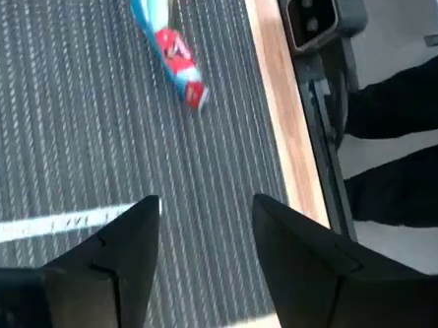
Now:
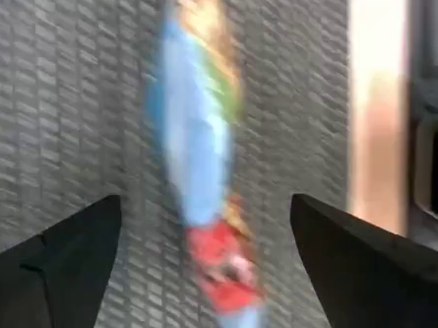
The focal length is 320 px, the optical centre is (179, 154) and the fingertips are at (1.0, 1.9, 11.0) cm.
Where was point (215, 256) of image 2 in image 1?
[167, 45]
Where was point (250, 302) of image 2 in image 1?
[190, 65]
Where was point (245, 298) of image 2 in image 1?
[187, 63]
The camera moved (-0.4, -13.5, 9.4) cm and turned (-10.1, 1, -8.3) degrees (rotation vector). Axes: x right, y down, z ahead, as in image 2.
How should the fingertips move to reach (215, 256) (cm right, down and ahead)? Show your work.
In image 1: (167, 45)
Lens distortion: small
Without the rotation = (167, 45) rotated by (10.1, -1, 8.3) degrees = (182, -24)
Shift in y = -24 - 256 = -280 px
Pixels from centre = -24 - 154 = -178 px
Depth = (focal length * move down - pixels from centre * move ahead) / shift = (320 * (-13.5) - (-178) * 9.4) / (-280) = (-4320 - (-1673.2)) / (-280) = -2646.8 / (-280) = 9.5 cm
Right of the camera = (x - centre x) * depth / focal length = (215 - 179) * 9.5 / 320 = 1.1 cm
Down from the camera = (y - centre y) * depth / focal length = (256 - 154) * 9.5 / 320 = 3.0 cm
From the fingertips = (right, down, depth) - fingertips = (1.1, 3.0, 9.5) - (1.0, 1.9, 11.0) = (0.1, 1.1, -1.5) cm
If I closed now, would that point be between the fingertips? yes
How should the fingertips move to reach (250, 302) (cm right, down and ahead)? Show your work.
In image 1: (190, 65)
Lens distortion: small
Without the rotation = (190, 65) rotated by (10.1, -1, 8.3) degrees = (203, 3)
Shift in y = 3 - 302 = -299 px
Pixels from centre = 3 - 154 = -151 px
Depth = (focal length * move down - pixels from centre * move ahead) / shift = (320 * (-13.5) - (-151) * 9.4) / (-299) = (-4320 - (-1419.4)) / (-299) = -2900.6 / (-299) = 9.7 cm
Right of the camera = (x - centre x) * depth / focal length = (250 - 179) * 9.7 / 320 = 2.2 cm
Down from the camera = (y - centre y) * depth / focal length = (302 - 154) * 9.7 / 320 = 4.5 cm
From the fingertips = (right, down, depth) - fingertips = (2.2, 4.5, 9.7) - (1.0, 1.9, 11.0) = (1.2, 2.6, -1.3) cm
If I closed now, would that point be between the fingertips? no
